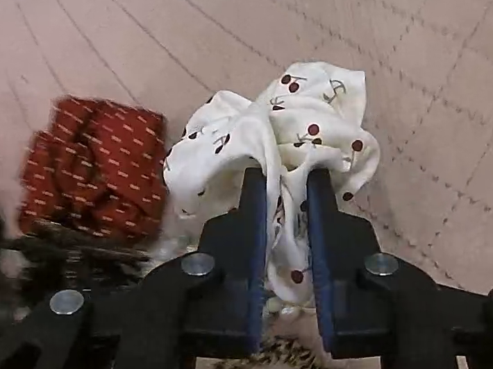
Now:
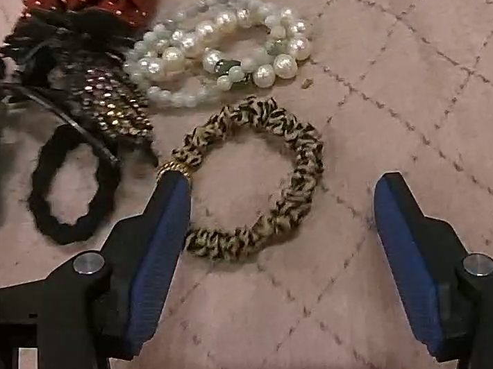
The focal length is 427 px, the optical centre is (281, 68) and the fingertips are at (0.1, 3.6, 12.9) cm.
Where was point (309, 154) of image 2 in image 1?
out of view
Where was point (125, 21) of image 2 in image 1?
[137, 232]
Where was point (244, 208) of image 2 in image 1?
out of view
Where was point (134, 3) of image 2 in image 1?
[144, 210]
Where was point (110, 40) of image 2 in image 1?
[124, 260]
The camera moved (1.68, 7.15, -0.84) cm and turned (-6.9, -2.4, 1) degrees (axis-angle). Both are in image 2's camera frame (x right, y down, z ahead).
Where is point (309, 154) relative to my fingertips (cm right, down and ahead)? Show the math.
Same point in image 1: out of view, so can't triangulate
Estimated depth: about 13.5 cm
Right of the camera = (x - centre x) * depth / focal length = (309 - 281) * 13.5 / 427 = 0.9 cm
Down from the camera = (y - centre y) * depth / focal length = (154 - 68) * 13.5 / 427 = 2.7 cm
Offset = (right, down, depth) - fingertips = (0.9, 2.7, 13.5) - (0.1, 3.6, 12.9) = (0.8, -0.9, 0.6) cm
Is that point where the fingertips would close? maybe
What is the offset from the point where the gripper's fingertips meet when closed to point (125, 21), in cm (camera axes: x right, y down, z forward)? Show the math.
Same point in image 1: (137, 232)
Lens distortion: too large to triangulate
Estimated depth: about 16.5 cm
Right of the camera: about -6.4 cm
Down from the camera: about -2.0 cm
Offset = (right, down, depth) - fingertips = (-6.4, -2.0, 16.5) - (0.1, 3.6, 12.9) = (-6.5, -5.6, 3.6) cm
Is that point where the fingertips would close? no
